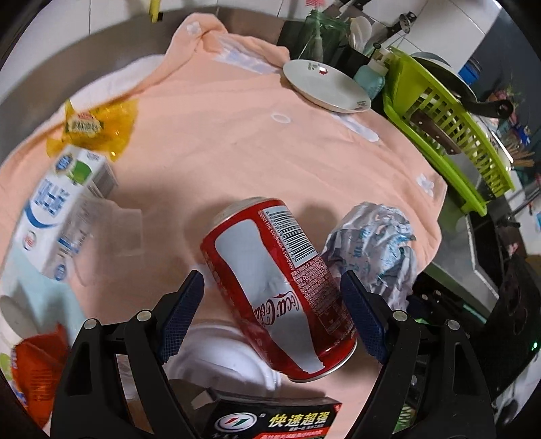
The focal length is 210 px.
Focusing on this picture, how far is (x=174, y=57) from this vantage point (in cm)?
24.1

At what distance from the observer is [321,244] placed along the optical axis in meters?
0.192

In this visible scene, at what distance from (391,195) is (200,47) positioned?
1.496ft

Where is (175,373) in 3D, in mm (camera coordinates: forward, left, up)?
(99, 64, -103)

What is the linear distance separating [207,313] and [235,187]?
11.4 centimetres

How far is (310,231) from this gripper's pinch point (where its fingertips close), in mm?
77

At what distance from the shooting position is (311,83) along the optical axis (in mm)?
336

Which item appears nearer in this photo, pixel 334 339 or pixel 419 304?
pixel 334 339

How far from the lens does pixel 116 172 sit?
162 millimetres

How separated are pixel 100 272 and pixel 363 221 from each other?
205 mm

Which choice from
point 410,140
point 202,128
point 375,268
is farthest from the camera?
point 410,140

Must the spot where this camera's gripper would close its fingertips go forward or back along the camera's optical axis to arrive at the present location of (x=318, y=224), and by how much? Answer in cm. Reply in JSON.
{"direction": "forward", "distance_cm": 7.1}

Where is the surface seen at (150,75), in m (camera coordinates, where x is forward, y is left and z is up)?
(0.209, 0.176, 0.208)

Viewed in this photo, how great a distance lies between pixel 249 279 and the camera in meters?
0.108

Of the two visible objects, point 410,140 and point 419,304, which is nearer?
point 419,304

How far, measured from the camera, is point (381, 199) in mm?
246

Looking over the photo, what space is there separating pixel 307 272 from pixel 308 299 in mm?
15

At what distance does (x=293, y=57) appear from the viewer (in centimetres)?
38.4

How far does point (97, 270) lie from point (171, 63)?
32.1cm

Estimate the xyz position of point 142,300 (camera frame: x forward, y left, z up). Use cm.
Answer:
(12.6, 9.7, -6.2)

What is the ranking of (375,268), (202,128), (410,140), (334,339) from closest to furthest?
(334,339), (375,268), (202,128), (410,140)

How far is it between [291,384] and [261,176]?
0.195 metres

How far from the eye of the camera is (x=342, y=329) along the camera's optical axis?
97 mm

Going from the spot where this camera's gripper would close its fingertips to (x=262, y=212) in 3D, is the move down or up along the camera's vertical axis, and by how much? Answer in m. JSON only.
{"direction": "up", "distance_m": 0.038}

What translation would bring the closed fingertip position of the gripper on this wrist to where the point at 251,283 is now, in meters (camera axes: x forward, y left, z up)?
(-0.022, 0.011, 0.000)

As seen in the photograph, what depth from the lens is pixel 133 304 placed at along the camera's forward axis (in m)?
0.122

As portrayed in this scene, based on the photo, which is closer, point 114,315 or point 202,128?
point 114,315
